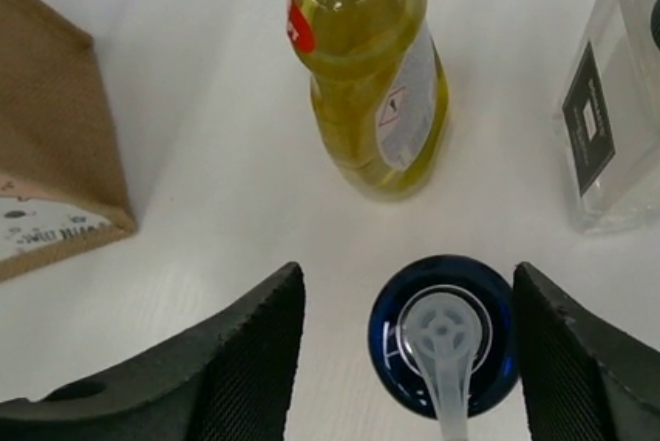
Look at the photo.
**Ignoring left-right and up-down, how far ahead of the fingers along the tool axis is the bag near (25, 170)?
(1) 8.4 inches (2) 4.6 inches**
2

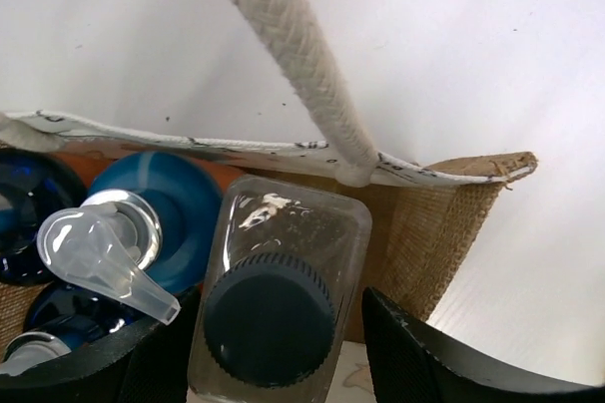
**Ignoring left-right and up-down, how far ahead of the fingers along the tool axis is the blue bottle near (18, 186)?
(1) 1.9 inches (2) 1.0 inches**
2

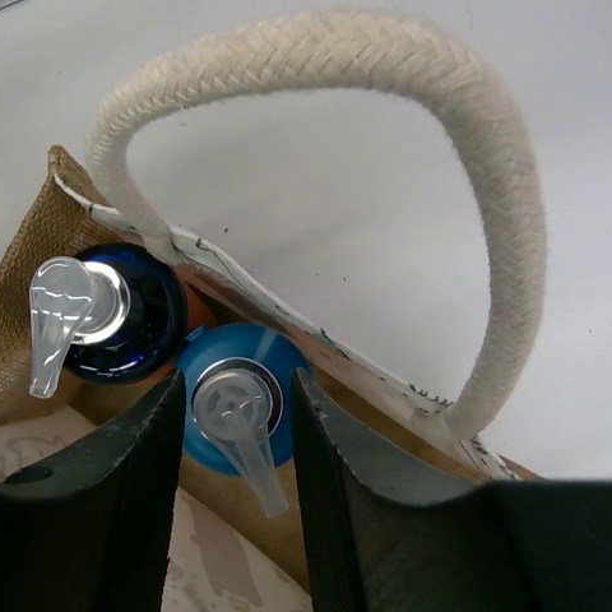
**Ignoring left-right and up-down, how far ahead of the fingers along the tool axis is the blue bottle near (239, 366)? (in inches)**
0.4 inches.

